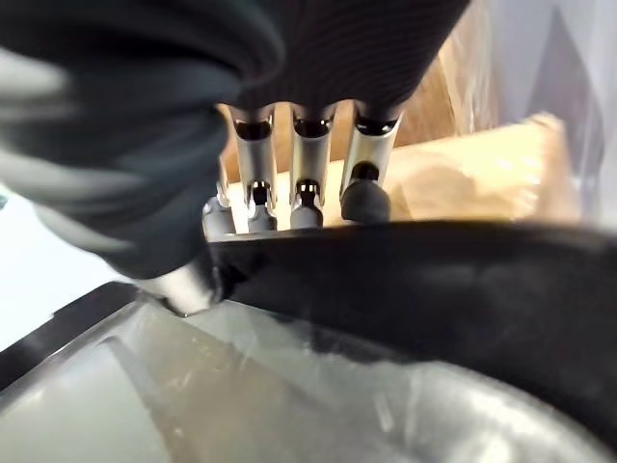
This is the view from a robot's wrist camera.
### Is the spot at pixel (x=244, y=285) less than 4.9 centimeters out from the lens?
no

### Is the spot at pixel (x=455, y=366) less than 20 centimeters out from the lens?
yes

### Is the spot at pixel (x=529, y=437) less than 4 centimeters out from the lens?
no

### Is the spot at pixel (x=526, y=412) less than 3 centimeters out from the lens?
no

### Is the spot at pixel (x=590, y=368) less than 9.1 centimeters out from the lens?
yes

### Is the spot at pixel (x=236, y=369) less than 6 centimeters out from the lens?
no

